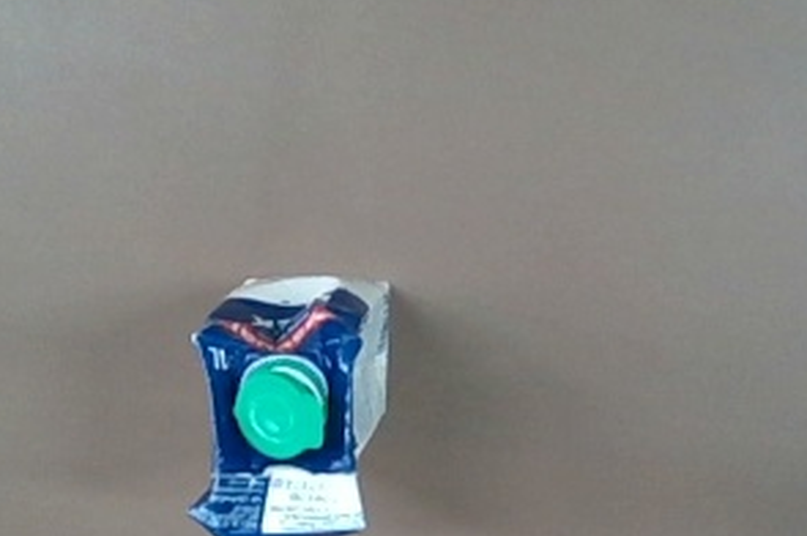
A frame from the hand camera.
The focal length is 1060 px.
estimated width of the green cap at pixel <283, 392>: 3.3 cm.
